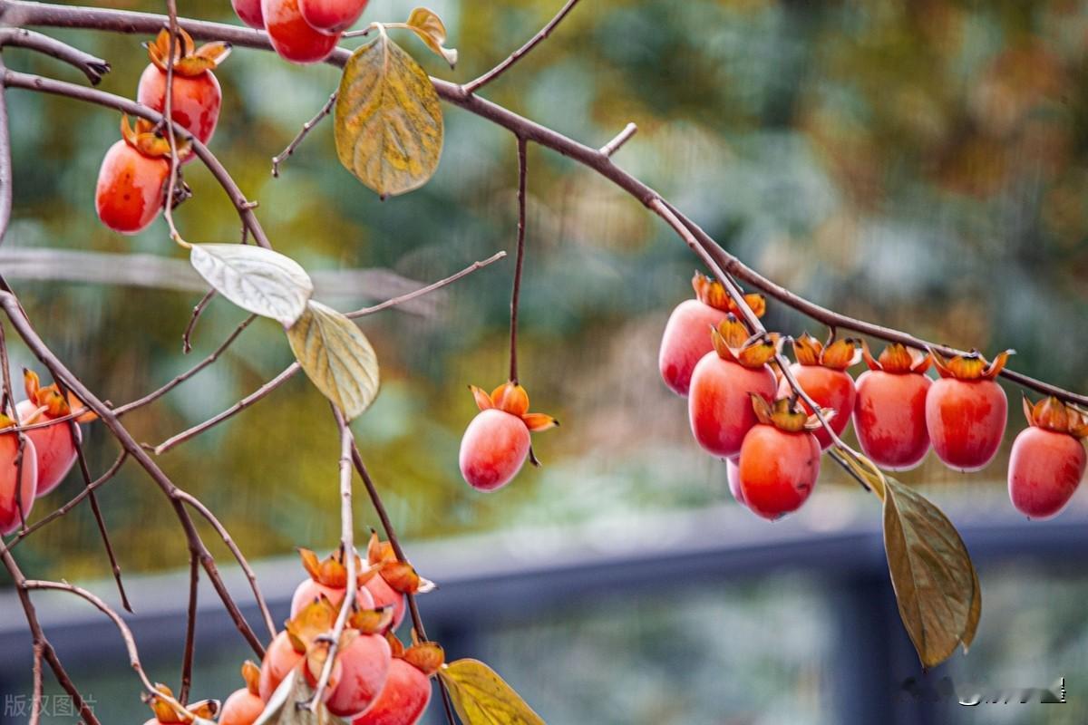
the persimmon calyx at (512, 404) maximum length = 0.033 m
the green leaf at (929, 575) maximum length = 0.054 m
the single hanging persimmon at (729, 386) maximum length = 0.039 m
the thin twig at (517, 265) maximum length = 0.080 m
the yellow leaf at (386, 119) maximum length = 0.050 m
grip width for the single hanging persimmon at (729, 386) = 0.025 m
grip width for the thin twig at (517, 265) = 0.003 m
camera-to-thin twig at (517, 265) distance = 0.624 m
